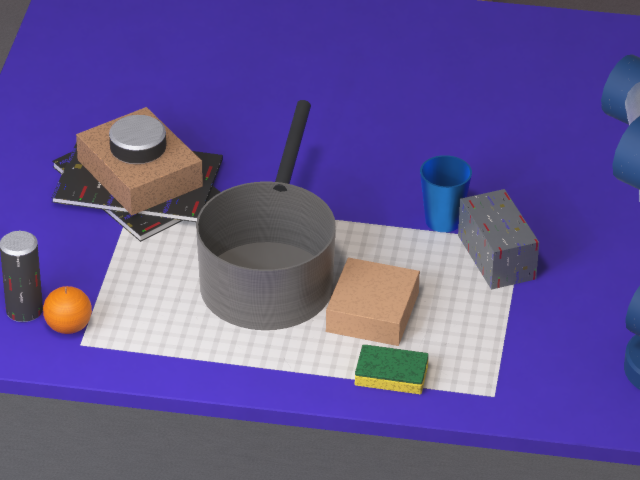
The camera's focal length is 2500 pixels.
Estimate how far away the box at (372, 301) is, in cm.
354.9
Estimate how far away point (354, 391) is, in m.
3.49
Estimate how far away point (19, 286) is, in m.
3.54
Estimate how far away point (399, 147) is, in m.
3.91
